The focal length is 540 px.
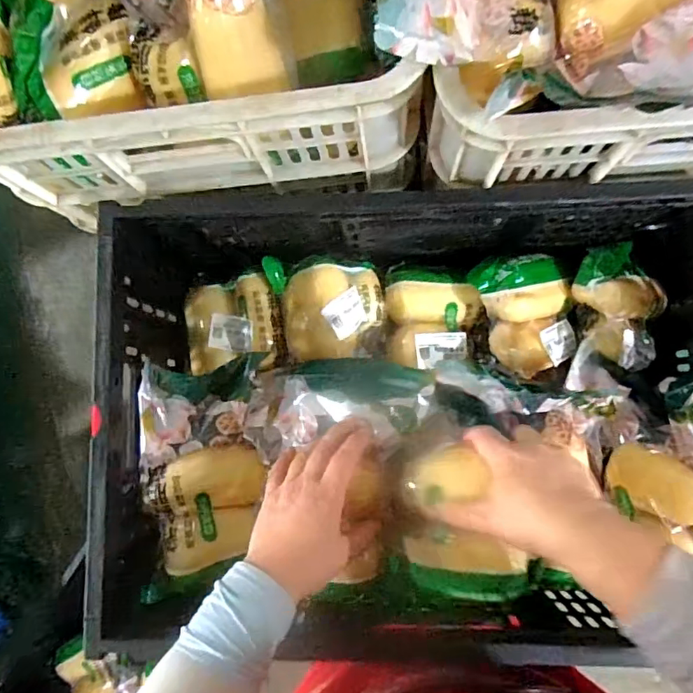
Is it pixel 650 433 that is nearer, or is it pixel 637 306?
pixel 650 433

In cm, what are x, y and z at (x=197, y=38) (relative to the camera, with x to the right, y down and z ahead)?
(-11.8, -24.4, 42.8)

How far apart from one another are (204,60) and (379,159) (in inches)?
6.84

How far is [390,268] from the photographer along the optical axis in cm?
65.0

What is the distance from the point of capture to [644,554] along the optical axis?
353 mm

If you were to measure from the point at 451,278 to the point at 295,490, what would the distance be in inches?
12.72

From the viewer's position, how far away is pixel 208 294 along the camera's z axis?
63.5 centimetres

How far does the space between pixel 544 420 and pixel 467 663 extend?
0.241 m

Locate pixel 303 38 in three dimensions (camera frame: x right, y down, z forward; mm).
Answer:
(-37, -267, 466)

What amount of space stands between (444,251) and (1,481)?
1369mm

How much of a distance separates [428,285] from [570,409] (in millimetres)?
202

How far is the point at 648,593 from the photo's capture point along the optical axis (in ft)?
1.122

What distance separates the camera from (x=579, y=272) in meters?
0.595

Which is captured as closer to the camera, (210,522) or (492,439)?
(492,439)

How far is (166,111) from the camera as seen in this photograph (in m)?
0.387

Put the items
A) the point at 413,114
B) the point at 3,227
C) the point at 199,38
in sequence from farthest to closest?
the point at 3,227 → the point at 413,114 → the point at 199,38

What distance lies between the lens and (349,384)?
1.734 ft

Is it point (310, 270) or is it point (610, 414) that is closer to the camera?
point (610, 414)

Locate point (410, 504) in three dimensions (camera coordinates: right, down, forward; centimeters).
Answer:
(5.7, 14.0, 47.8)

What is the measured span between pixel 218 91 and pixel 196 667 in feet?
1.445

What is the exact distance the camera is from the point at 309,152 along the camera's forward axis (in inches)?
19.35

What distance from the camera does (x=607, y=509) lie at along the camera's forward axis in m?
0.381

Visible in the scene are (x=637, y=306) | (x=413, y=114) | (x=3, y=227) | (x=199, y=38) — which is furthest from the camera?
(x=3, y=227)
